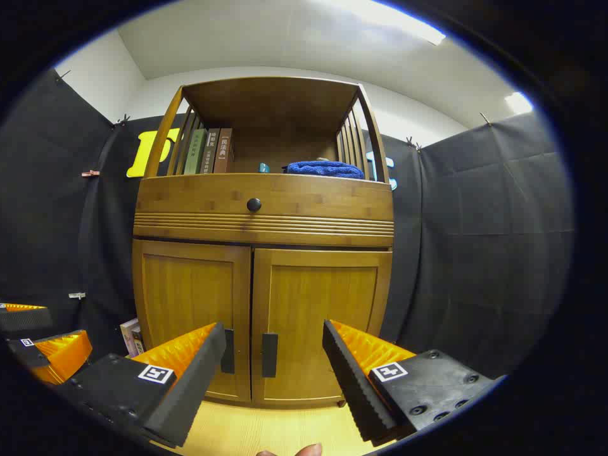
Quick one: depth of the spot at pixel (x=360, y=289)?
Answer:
38.2 cm
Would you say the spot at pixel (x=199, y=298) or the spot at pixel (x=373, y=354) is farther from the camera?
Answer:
The spot at pixel (x=199, y=298)
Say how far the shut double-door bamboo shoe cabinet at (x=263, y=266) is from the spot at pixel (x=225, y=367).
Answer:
28.4 cm
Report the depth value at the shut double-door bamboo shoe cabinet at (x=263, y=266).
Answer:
36.2 cm
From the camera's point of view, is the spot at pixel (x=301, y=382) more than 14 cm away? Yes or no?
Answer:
Yes
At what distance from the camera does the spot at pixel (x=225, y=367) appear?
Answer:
32.0 cm
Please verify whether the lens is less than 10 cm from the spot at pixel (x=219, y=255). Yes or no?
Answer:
No
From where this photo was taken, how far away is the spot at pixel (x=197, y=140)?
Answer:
61.7 cm
